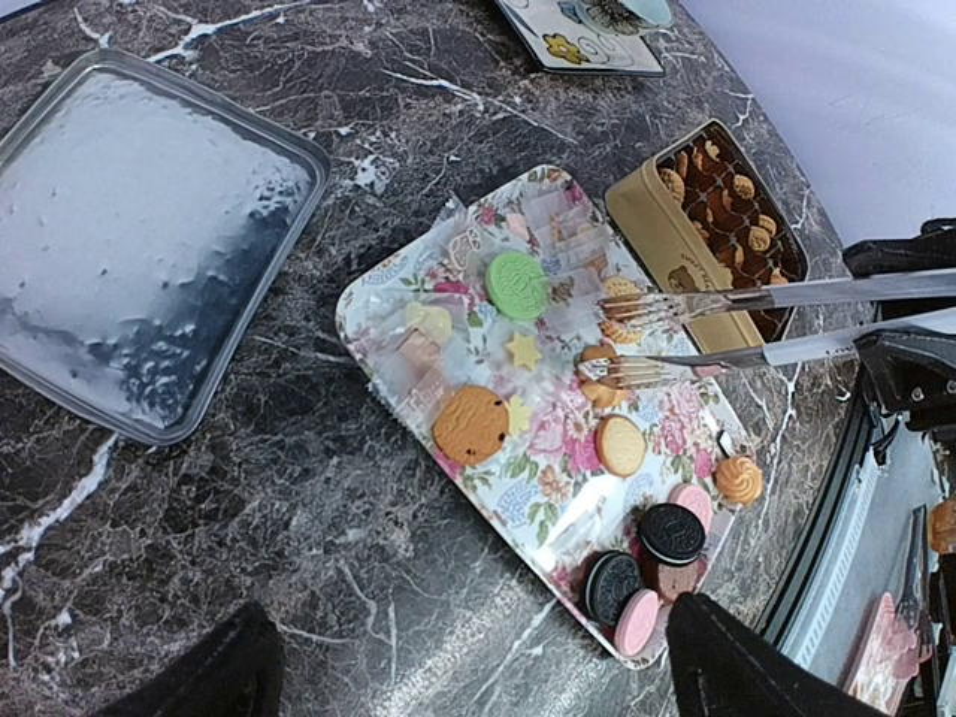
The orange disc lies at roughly 10.6 inches from the camera.
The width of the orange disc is 1.5 inches.
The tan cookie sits 12.6 inches from the camera.
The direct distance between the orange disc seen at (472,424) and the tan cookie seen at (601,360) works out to 4.1 inches.
